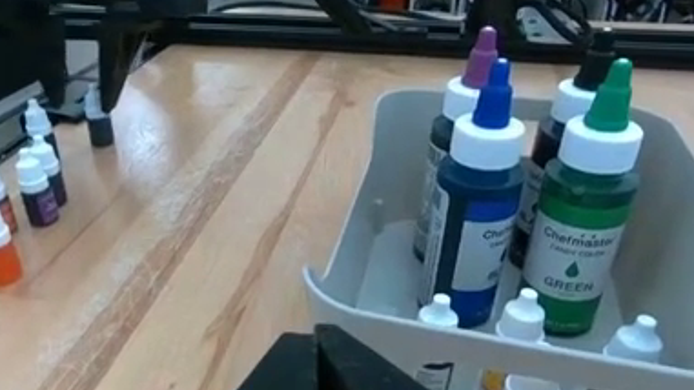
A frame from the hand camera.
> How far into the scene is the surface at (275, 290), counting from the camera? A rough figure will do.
31 cm
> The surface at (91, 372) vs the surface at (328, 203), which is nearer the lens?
the surface at (91, 372)
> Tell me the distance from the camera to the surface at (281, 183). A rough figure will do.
41 cm
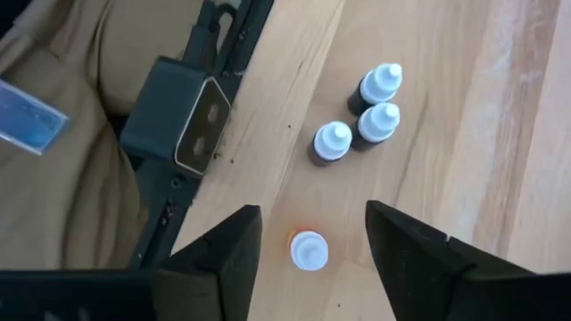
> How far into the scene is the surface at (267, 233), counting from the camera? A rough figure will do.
17 cm
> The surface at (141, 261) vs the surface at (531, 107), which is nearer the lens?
the surface at (141, 261)
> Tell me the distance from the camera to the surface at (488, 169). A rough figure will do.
18 cm
